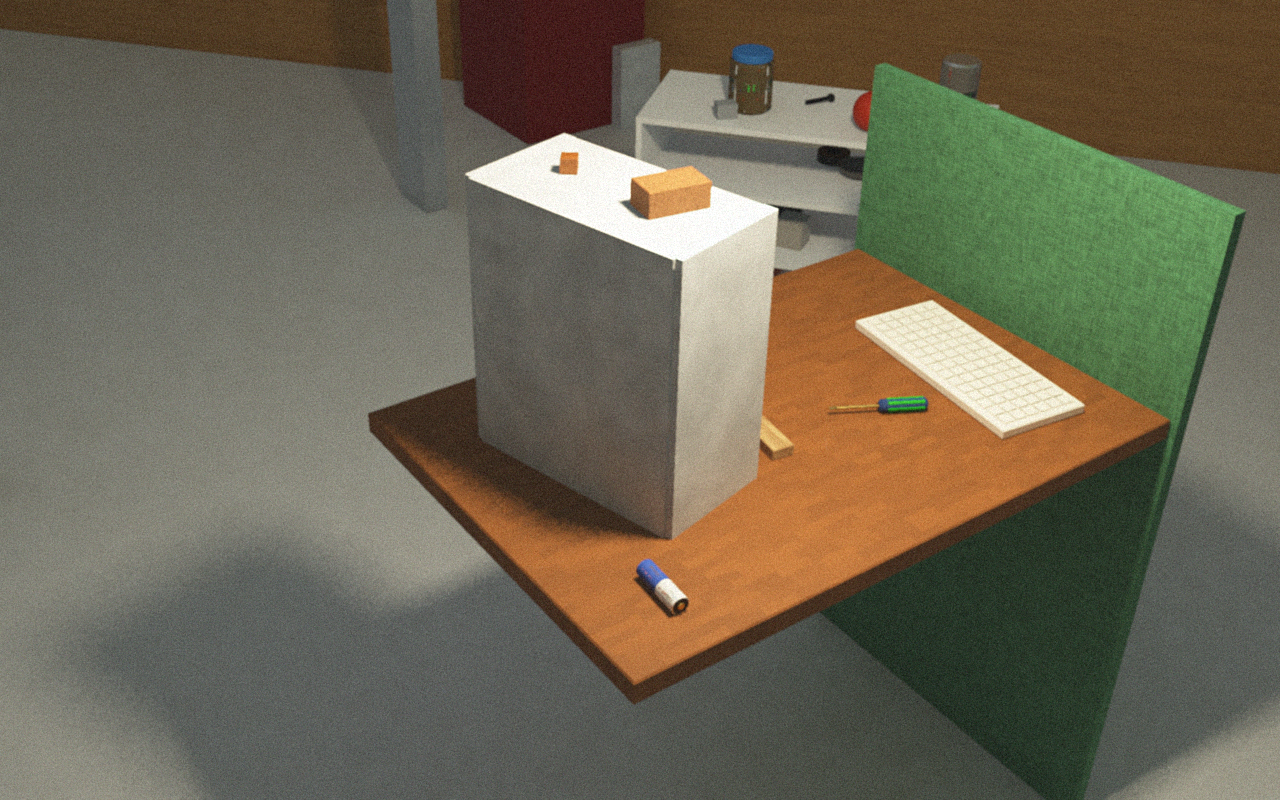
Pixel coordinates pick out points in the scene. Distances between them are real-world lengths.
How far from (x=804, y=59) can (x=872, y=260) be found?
2475mm

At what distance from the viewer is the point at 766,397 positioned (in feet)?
5.775

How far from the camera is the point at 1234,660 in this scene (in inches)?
95.41

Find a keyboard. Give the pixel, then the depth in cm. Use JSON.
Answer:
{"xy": [969, 369], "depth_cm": 179.4}

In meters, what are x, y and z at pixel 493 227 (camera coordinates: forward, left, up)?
(1.492, 0.156, 0.184)

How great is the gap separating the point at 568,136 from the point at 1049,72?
3029mm

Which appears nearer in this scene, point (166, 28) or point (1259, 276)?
point (1259, 276)

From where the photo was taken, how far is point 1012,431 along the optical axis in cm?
169.1

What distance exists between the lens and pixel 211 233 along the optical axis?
373.9 cm

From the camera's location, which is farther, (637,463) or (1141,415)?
(1141,415)

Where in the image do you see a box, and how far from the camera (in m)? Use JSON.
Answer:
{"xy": [670, 192], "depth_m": 1.400}

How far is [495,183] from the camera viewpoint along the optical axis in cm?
147.5

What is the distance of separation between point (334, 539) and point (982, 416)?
4.581 feet

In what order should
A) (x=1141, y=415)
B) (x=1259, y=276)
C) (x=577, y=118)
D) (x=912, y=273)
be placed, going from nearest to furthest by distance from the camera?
(x=1141, y=415)
(x=912, y=273)
(x=1259, y=276)
(x=577, y=118)

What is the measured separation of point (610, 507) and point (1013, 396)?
0.544m

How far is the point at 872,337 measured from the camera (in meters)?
1.879

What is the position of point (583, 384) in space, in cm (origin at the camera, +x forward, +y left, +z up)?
(150.0, 6.1, 1.7)

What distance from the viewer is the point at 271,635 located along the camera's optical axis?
95.71 inches

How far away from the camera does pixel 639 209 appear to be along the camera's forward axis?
1419 mm
